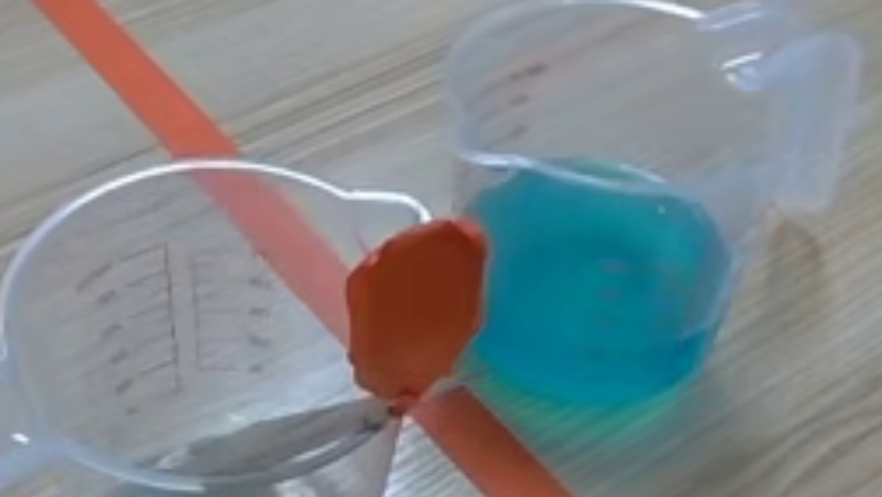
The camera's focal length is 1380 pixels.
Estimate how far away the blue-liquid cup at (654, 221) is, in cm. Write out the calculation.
Real span ~ 11.0 cm
Edge pixels: (654, 1), (654, 393)
Apparent span = 393 - 1 = 392 px
Depth = focal length * real span / apparent span = 1380 * 11.0 / 392 = 38.7 cm
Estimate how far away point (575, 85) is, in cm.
40.0
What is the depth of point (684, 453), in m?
0.388
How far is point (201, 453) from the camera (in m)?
0.378
